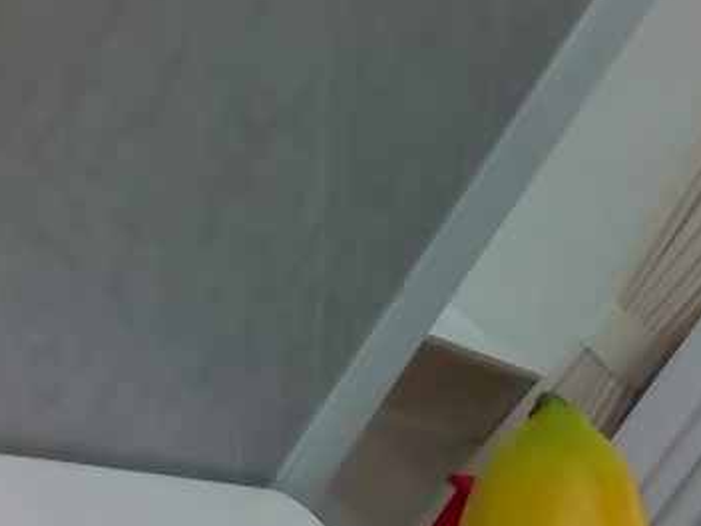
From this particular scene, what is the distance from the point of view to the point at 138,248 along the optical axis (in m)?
0.668

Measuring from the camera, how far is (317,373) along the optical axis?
853 mm

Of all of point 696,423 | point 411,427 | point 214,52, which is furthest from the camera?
point 411,427

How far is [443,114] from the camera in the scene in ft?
2.540

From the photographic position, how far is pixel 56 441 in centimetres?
71.7

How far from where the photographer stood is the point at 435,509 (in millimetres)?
2252

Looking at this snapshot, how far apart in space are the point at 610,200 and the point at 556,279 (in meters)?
0.168

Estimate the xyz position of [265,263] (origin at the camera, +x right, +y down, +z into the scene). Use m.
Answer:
(-0.052, 0.001, 0.747)

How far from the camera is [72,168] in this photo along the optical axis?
604 mm

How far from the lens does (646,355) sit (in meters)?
2.055

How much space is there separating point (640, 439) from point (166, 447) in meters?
0.951

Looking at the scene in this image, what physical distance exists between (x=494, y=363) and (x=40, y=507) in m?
1.569

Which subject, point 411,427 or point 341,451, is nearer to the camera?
point 341,451

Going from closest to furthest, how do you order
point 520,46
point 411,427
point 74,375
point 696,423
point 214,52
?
point 214,52 → point 74,375 → point 520,46 → point 696,423 → point 411,427

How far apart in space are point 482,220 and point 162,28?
1.128 ft

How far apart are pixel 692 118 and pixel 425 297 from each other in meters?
1.360

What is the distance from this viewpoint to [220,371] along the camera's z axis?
780mm

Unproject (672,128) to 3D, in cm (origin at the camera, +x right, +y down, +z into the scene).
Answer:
(54.4, -22.8, 212.1)

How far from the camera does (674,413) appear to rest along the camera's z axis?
61.92 inches

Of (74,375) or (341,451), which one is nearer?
(74,375)

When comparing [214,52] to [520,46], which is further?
[520,46]

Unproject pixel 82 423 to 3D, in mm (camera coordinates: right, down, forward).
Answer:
(-162, 97, 725)

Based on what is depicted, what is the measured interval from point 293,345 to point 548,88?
243 millimetres
